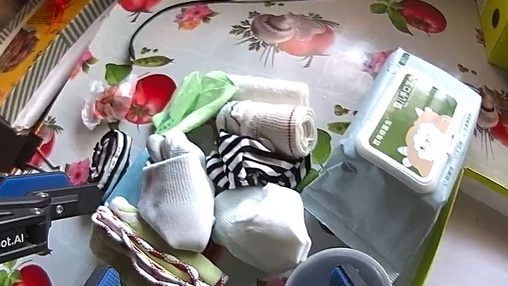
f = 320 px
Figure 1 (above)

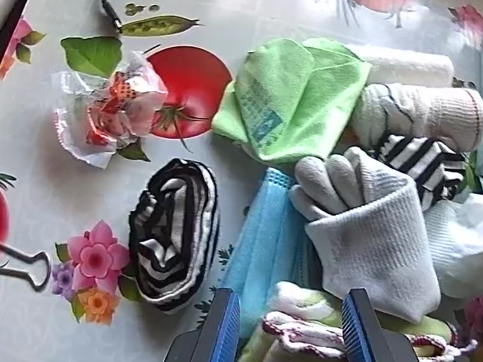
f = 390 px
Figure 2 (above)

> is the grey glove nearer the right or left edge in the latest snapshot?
right
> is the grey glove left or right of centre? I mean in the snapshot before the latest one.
left
